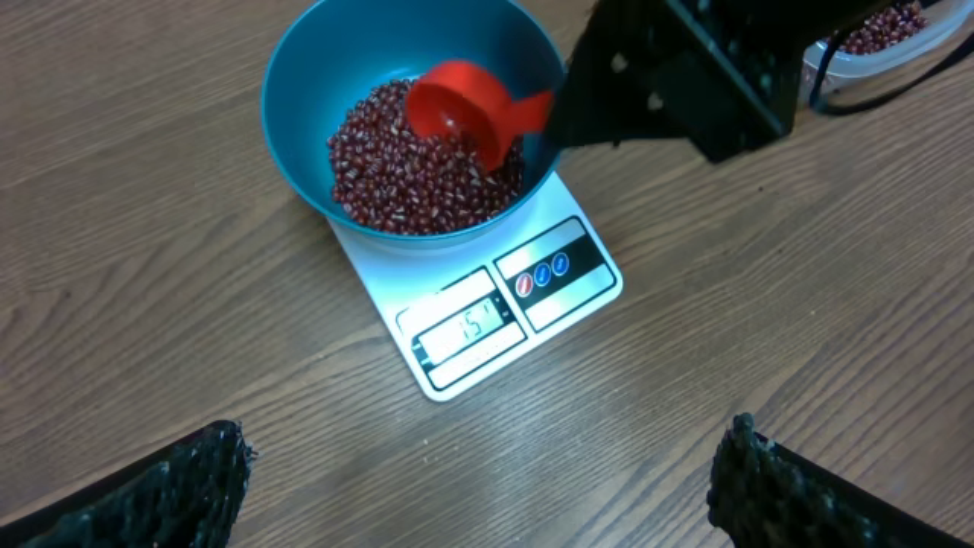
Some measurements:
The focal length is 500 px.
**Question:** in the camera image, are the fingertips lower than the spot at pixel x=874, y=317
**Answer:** Yes.

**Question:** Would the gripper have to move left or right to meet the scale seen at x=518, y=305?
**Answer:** Right, I think.

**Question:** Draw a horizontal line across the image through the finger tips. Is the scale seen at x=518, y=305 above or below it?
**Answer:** In the image, the scale seen at x=518, y=305 is above the finger tips.

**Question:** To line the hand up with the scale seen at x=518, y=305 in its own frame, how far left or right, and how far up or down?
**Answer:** It's 1.9 centimeters to the right and 8.8 centimeters down in the gripper's frame.

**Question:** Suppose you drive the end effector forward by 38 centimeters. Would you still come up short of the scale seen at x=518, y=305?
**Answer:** no

